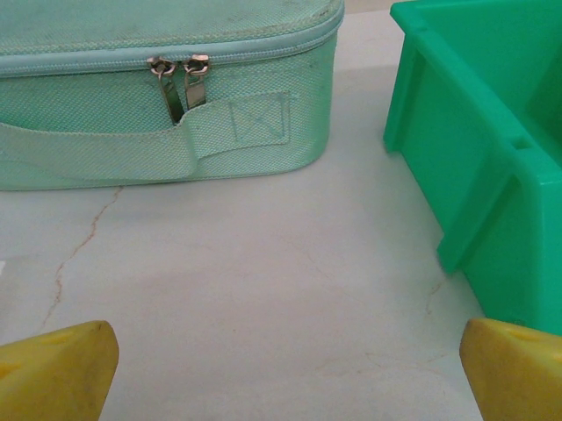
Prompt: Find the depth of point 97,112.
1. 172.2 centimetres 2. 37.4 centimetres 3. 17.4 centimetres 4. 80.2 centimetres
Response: 3.

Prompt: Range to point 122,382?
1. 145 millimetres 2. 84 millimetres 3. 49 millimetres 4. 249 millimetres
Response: 1.

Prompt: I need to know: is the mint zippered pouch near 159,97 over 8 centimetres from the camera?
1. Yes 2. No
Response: 1.

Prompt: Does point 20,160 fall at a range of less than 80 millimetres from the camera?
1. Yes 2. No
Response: 2.

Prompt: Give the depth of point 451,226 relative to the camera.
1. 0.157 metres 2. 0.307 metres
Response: 1.

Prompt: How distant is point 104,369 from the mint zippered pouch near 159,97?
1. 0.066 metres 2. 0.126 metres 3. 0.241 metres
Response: 2.

